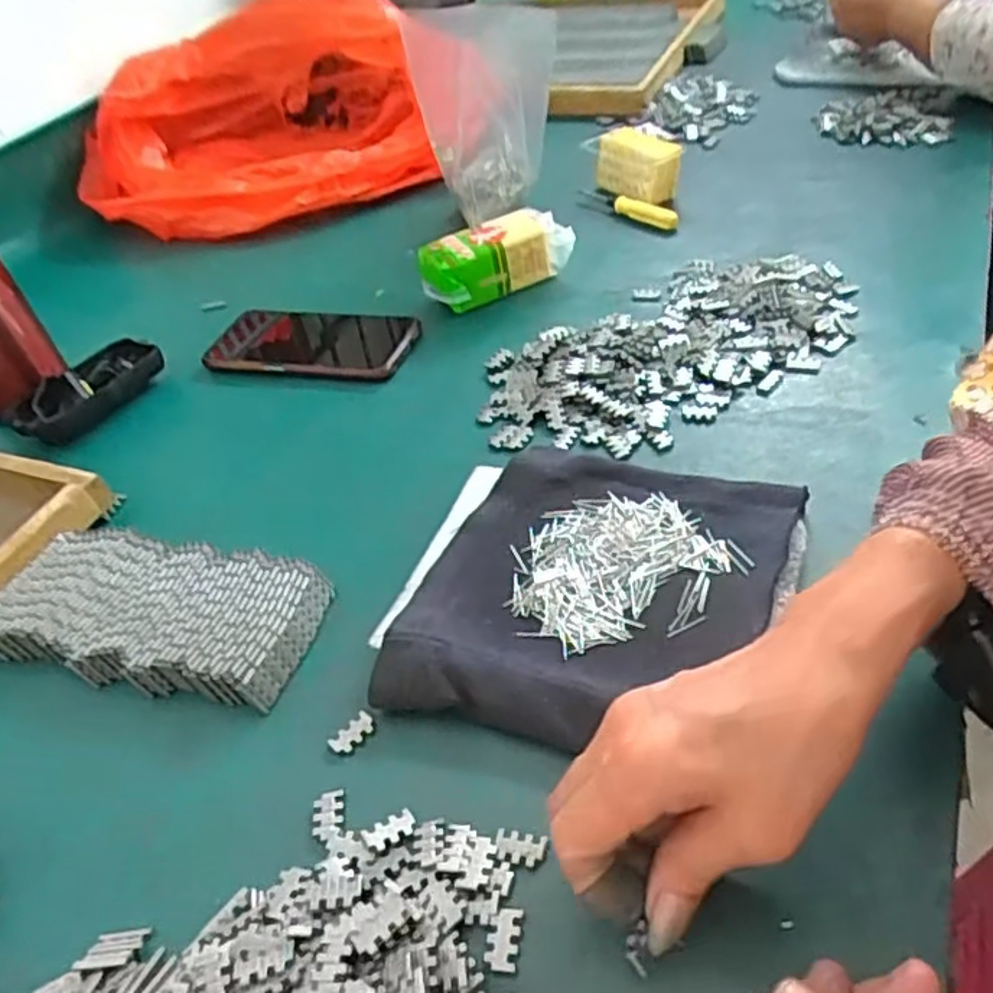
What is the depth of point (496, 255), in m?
0.63
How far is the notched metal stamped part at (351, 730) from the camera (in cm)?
38.2
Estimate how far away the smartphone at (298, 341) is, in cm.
63.0
